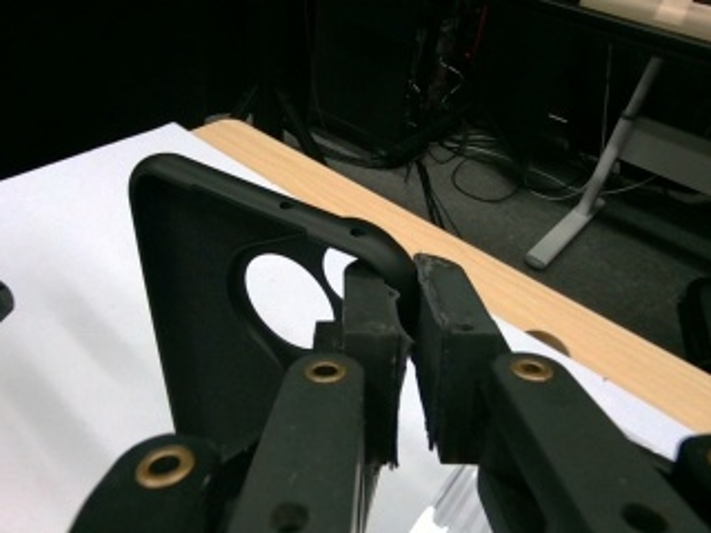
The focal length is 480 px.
How far away does the surface at column 572, row 132 sit from the point where this was shot in meters? Round it.
1.84m

How far away does the surface at column 365, row 58 sit from the point where this was shot in meters? Round it.
1.61m

How far away does the surface at column 278, row 180 sit from the point where this was shot in meters? Round it.
0.61m

